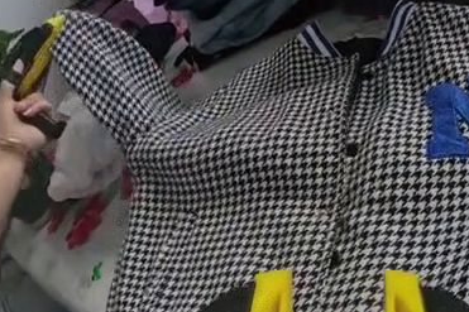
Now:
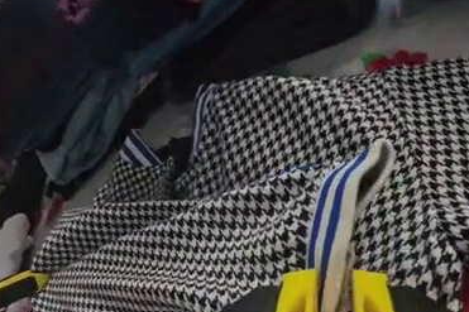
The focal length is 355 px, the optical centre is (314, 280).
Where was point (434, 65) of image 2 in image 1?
out of view
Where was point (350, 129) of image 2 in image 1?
out of view
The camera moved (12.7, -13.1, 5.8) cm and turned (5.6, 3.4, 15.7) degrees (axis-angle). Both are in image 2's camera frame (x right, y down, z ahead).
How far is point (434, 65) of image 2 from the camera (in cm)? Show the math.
In image 1: out of view, so can't triangulate
Depth ≈ 27.7 cm
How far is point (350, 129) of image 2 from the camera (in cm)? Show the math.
In image 1: out of view, so can't triangulate
Depth ≈ 26.4 cm
